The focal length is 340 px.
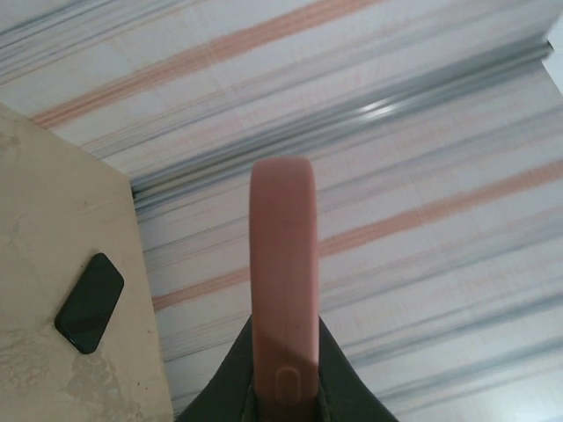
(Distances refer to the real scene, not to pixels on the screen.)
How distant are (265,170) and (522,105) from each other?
0.863 m

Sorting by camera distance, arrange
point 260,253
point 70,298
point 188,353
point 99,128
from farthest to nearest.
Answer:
point 188,353, point 99,128, point 70,298, point 260,253

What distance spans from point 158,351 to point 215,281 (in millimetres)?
171

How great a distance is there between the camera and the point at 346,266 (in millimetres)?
699

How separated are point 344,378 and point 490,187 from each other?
761mm

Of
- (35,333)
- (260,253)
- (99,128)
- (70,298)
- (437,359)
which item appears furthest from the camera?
(437,359)

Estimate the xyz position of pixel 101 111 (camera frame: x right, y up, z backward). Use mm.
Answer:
(-280, 155, -539)

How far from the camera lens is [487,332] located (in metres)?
0.632

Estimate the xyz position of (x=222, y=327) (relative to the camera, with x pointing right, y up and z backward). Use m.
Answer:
(-0.115, -0.245, -0.706)

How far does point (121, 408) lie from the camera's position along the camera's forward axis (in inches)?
19.32

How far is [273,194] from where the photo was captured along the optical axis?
68 millimetres

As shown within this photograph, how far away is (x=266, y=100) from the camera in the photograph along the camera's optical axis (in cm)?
64.3

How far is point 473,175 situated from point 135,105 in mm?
662

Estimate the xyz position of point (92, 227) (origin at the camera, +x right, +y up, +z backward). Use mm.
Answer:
(-308, -31, -566)

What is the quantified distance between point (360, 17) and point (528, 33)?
0.427 m

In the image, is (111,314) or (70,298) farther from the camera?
(111,314)

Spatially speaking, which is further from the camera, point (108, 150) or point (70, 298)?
point (108, 150)

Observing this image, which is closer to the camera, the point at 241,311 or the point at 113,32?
the point at 113,32

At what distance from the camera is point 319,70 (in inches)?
23.85

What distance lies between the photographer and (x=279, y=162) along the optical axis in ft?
0.242

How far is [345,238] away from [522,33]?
54.5cm

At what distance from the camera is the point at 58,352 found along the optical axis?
419 mm

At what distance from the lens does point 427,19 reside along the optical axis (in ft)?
1.851
